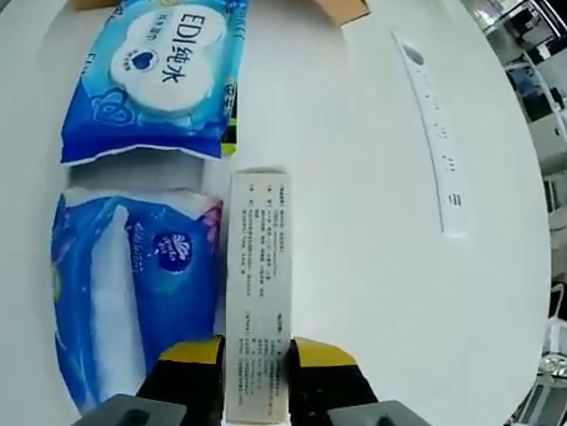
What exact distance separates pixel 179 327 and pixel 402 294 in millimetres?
189

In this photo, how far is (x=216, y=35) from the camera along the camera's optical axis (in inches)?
6.14

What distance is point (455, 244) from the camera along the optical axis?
0.25 m

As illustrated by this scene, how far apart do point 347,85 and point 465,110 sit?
0.25 metres

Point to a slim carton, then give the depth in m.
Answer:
[259, 292], 0.110 m

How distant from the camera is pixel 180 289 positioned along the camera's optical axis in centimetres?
9.4

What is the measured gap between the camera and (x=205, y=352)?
87mm

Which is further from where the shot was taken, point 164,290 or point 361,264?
point 361,264

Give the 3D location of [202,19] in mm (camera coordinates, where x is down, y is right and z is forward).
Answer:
(-149, -57, 155)

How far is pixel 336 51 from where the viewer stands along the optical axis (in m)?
0.24

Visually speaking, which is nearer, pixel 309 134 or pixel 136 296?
pixel 136 296

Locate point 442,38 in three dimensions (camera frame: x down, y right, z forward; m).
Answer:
(-0.349, 0.333, 0.376)

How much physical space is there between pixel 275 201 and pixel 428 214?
0.19 metres

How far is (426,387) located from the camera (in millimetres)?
206

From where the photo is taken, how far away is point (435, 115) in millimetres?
279

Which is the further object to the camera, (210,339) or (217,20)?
(217,20)

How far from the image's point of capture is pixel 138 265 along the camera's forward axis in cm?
8.8

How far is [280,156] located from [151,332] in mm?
144
